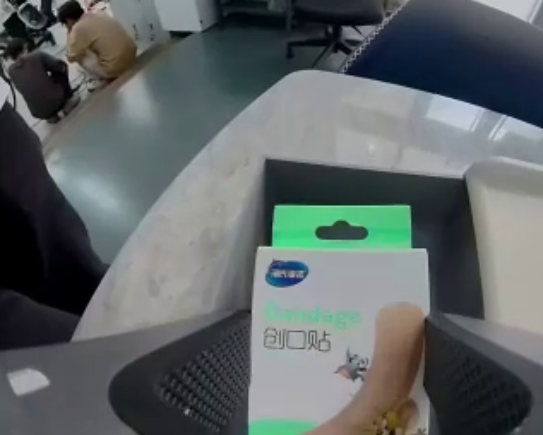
1. Ranking the dark container at (444, 235) and the point at (218, 38) by distance from the camera, which comes out farther?
The point at (218, 38).
2. Is the point at (408, 190) nearer than 10 centimeters to the camera or not?
No.
3. In terms of depth, which comes first from the camera: the point at (362, 154) or the point at (393, 317)?
The point at (393, 317).
4. Depth of the point at (441, 156) from the viewer?
20.0 centimeters.
